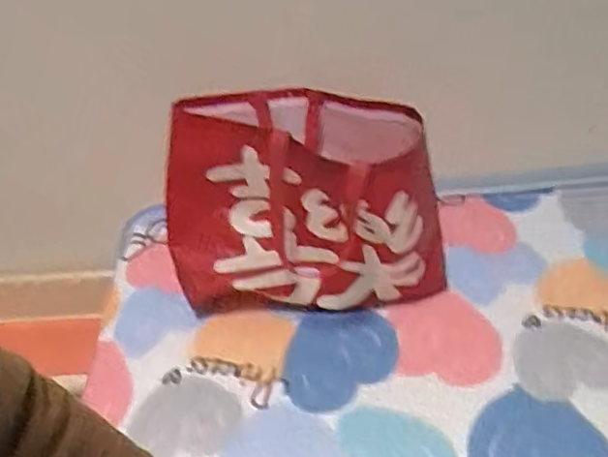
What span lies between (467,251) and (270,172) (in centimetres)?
36.1

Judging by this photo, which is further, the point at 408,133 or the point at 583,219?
the point at 583,219

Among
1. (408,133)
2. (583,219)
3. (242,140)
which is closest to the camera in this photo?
(242,140)

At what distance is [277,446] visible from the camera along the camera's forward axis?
81.3 centimetres

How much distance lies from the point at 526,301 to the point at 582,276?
9.2 cm

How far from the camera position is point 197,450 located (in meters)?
0.812

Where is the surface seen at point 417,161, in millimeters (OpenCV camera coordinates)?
(147, -87, 833)

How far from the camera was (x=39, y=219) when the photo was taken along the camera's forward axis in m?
1.070

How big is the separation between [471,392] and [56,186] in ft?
2.270

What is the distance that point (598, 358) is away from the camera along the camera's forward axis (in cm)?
86.4

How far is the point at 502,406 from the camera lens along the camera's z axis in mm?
829

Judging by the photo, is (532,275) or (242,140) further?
(532,275)

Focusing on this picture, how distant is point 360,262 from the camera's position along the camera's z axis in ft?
2.981

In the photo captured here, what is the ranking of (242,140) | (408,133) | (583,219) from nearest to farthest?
(242,140)
(408,133)
(583,219)

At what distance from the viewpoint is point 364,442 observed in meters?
0.810

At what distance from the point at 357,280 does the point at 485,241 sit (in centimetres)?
38.8

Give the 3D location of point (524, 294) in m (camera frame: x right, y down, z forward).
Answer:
(0.344, 0.104, 1.006)

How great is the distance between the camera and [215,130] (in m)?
0.865

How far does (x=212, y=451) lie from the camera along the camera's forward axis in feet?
2.658

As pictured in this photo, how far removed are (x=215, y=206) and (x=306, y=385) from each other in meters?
0.282

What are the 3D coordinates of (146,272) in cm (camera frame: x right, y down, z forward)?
(-27.7, 7.8, 113.5)

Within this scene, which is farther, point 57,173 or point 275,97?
point 275,97

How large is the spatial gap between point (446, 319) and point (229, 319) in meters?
0.335
